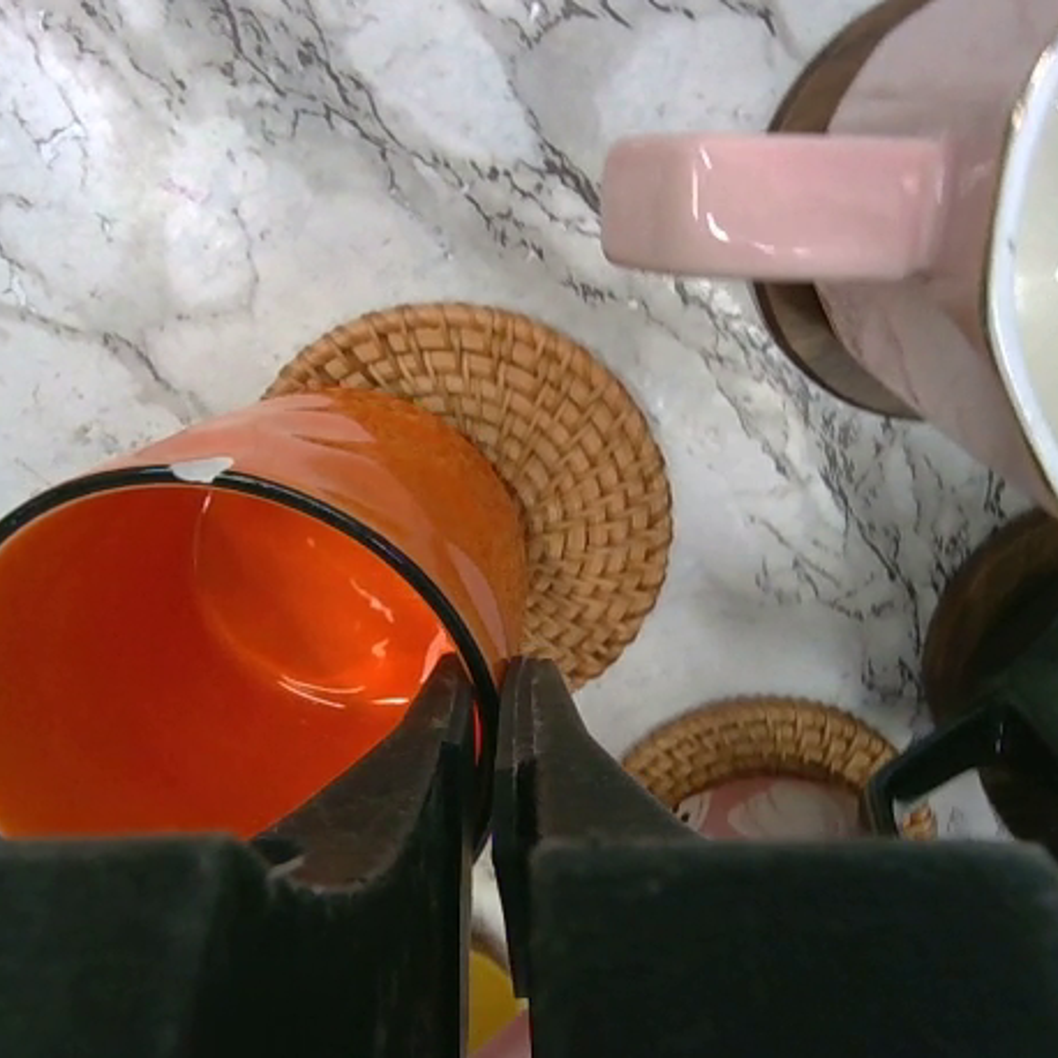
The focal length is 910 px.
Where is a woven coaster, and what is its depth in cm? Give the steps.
Location: (557, 426)
Opposite edges: (371, 315), (656, 602)
Span in the image = sqrt((656 - 371)**2 + (602 - 315)**2) = 404 px
Physical span ~ 9.6 cm
Distance from the camera = focal length * physical span / span in the image = 910 * 9.6 / 404 = 21.6 cm
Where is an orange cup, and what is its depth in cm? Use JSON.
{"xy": [192, 629], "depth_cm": 19.3}
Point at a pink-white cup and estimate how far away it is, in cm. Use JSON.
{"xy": [1054, 213], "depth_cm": 18.1}
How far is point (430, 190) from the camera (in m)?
0.197
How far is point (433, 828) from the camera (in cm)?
8.2
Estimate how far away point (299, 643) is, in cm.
20.1
